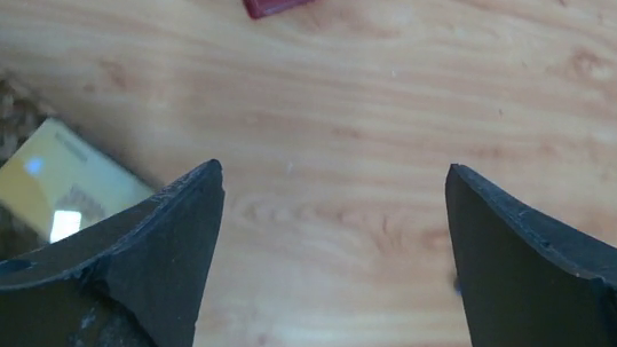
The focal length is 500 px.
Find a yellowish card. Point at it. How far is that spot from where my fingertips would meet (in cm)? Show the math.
Where the fingertips would meet: at (334, 175), depth ≈ 14.9 cm
Yellowish card: at (68, 181), depth ≈ 30.3 cm
Forward = object depth - fingertip depth = 30.3 - 14.9 = 15.4 cm
Right of the fingertips ≈ -16.5 cm
Down from the fingertips ≈ 2.2 cm
Straight-line distance = sqrt(forward^2 + right^2 + down^2) = sqrt(15.4^2 + (-16.5)^2 + 2.2^2) = 22.7 cm
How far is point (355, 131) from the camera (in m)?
0.42
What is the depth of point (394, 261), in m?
0.41
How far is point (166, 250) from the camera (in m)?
0.10
